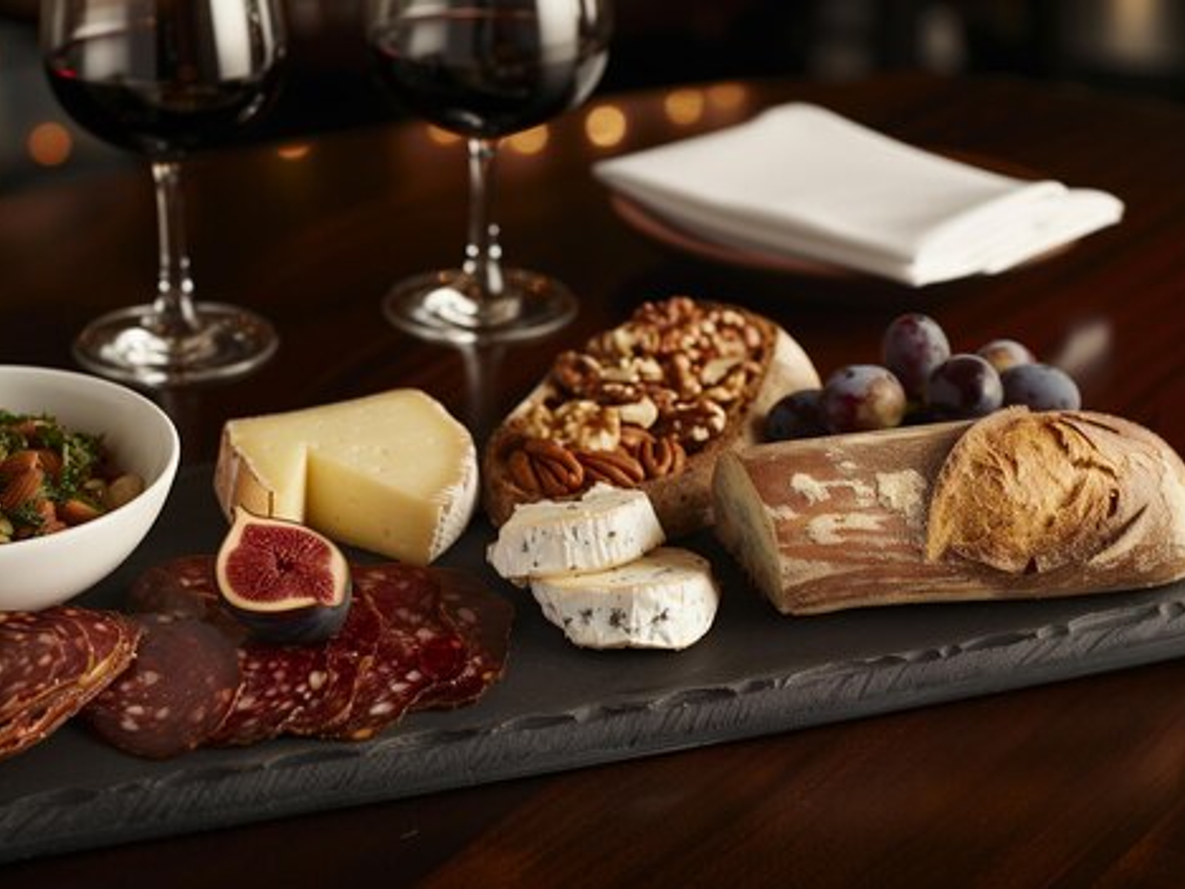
The actual distance between the wedge of cheese seen at x=355, y=472 and the crusty baguette seen at x=963, y=510 is close to 7.7 inches.
Between the wedge of cheese seen at x=355, y=472 and the white folded napkin seen at x=852, y=196, the one that lies farther from the camera is the white folded napkin.
For the spot at pixel x=305, y=178 versus the spot at pixel x=563, y=477, closer to the camera is the spot at pixel x=563, y=477.
Measured from the camera, the crusty baguette seen at x=963, y=510 is 40.0 inches away.
The distance between the lens and the blue cheese wedge seen at x=634, y=601 is 39.0 inches.
Measured from the camera, the spot at pixel x=282, y=697 is 37.8 inches away.
The distance from the camera to the spot at pixel x=846, y=490 is 40.1 inches.
